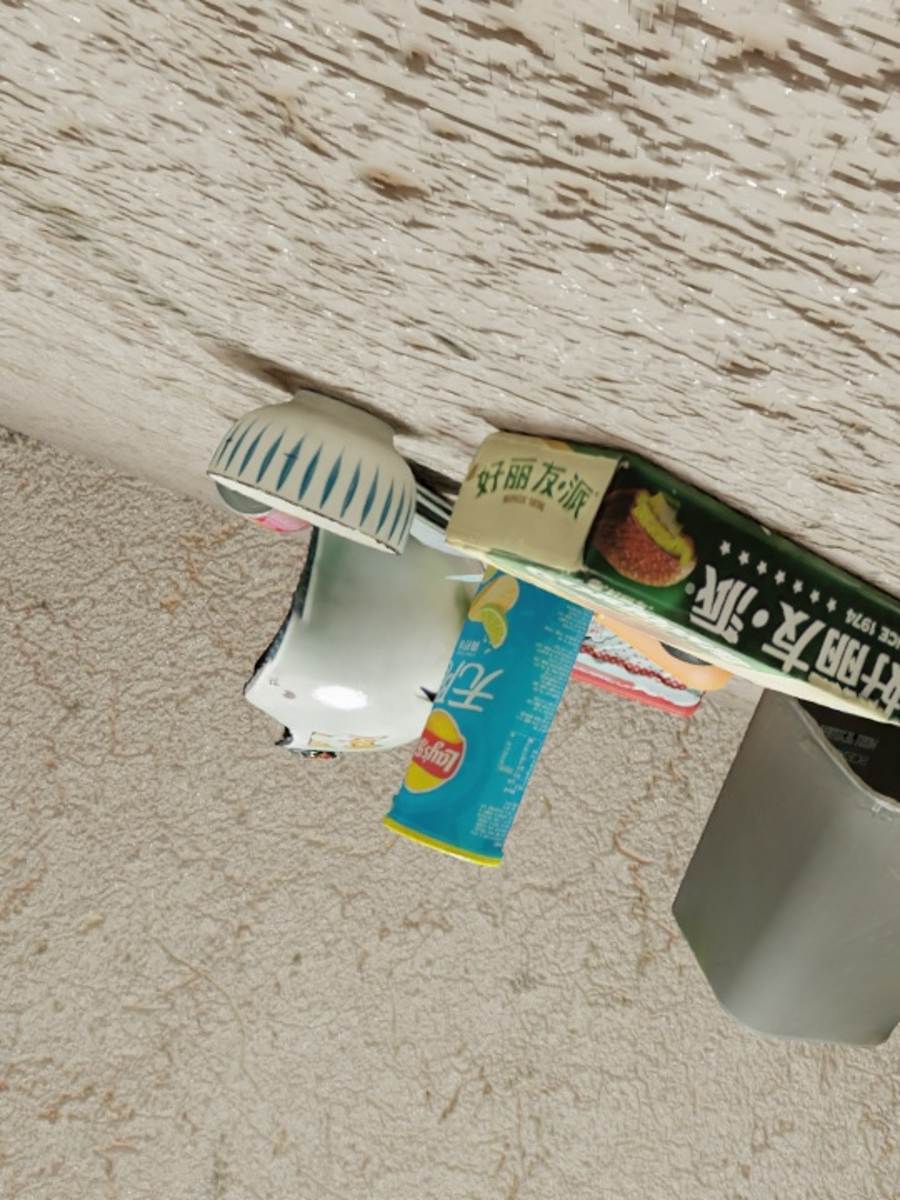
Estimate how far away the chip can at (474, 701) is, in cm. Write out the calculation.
Edges: (542, 591), (438, 851)
Real span across the line of sight ≈ 16.0 cm
Span in pixels = √((542 − 438)² + (851 − 591)²) = 280 px
Focal length ≈ 1530 px
Depth = focal length × real span ÷ span in pixels = 1530 × 16.0 ÷ 280 = 87.4 cm
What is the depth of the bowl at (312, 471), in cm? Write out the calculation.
Edges: (212, 452), (414, 509)
Real span across the line of sight ≈ 11.8 cm
Span in pixels = √((414 − 212)² + (509 − 452)²) = 210 px
Depth = focal length × real span ÷ span in pixels = 1530 × 11.8 ÷ 210 = 86.0 cm
